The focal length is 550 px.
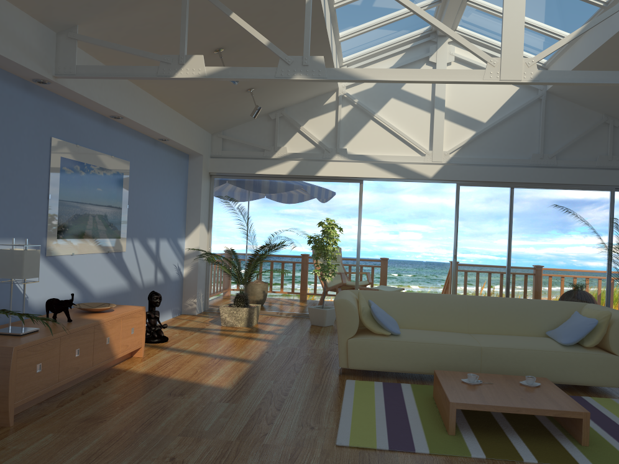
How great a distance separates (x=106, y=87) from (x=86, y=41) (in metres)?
0.82

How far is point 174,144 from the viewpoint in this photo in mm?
6723

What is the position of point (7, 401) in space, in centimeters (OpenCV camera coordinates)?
(-171, 96, 311)

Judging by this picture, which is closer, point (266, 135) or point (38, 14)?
point (38, 14)

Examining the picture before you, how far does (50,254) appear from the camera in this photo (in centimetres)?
437

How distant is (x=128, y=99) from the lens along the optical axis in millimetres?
5202

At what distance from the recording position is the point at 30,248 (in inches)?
162

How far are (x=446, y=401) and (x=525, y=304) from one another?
2.13 metres

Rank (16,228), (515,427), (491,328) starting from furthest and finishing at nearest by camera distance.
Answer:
(491,328)
(16,228)
(515,427)

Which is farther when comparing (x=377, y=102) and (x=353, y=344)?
(x=377, y=102)

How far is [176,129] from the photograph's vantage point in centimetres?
652

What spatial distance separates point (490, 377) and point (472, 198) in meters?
4.04

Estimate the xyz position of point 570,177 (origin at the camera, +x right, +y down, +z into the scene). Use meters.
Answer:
(3.47, -0.73, 7.34)

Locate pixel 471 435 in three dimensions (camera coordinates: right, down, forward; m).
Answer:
(0.97, 1.22, 3.31)

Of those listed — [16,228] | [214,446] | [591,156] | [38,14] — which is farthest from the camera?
[591,156]

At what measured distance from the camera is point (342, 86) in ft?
25.3

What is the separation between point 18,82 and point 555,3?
5273 mm

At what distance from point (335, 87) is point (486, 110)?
2.11 meters

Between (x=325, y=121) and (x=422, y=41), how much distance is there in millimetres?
1704

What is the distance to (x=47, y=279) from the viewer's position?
14.3 feet

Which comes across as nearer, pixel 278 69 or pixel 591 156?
pixel 278 69

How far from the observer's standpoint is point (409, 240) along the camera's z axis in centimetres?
1414

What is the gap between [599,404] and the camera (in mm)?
4076
